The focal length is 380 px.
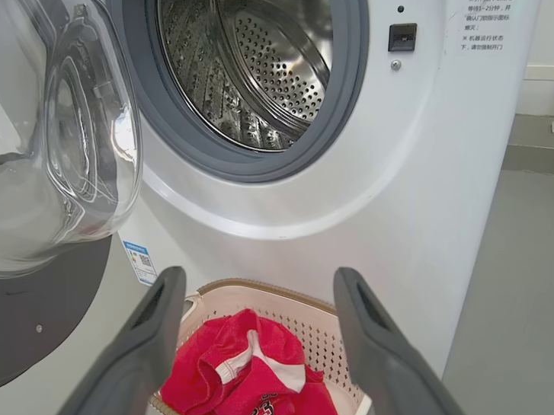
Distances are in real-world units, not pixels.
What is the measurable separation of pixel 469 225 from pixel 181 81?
1.392ft

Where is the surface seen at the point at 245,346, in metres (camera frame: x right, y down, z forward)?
(-0.036, 0.158, 0.417)

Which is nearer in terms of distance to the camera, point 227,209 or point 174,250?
point 227,209

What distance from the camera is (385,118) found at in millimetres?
362

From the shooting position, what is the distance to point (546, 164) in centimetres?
93.3

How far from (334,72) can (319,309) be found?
29.6 cm

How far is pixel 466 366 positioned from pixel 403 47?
45.1cm

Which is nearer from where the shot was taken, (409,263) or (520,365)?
(409,263)

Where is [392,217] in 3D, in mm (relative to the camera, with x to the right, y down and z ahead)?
(117, 10, 392)

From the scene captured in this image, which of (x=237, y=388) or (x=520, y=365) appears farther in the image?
(x=520, y=365)

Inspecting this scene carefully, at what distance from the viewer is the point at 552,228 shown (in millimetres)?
800

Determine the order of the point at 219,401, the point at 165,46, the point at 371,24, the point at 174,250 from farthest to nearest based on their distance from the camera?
the point at 174,250, the point at 165,46, the point at 219,401, the point at 371,24

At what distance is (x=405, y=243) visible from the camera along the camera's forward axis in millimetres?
400

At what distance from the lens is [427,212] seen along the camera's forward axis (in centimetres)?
37.2

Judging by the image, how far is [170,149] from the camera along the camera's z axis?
0.52 metres

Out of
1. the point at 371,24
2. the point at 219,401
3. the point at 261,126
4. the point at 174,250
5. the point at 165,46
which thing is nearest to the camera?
the point at 371,24

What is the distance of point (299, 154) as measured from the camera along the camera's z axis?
0.42m

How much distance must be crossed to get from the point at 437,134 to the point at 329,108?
104 mm

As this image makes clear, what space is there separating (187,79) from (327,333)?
1.400 ft

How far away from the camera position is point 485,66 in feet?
0.95

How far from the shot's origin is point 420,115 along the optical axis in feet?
1.12

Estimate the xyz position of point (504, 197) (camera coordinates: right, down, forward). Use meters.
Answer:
(0.519, -0.022, 0.891)

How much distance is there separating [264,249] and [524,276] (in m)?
0.49
